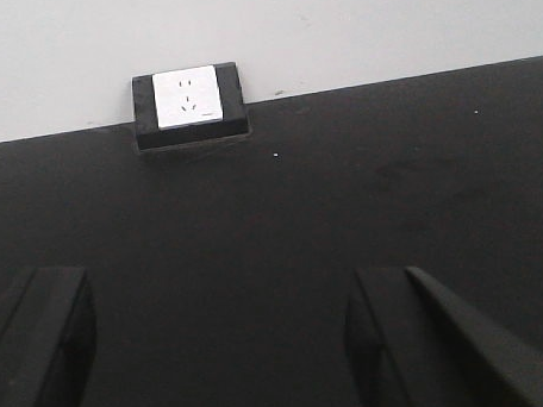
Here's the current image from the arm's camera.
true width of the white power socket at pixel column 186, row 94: 3.3 inches.
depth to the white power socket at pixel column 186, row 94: 30.5 inches.
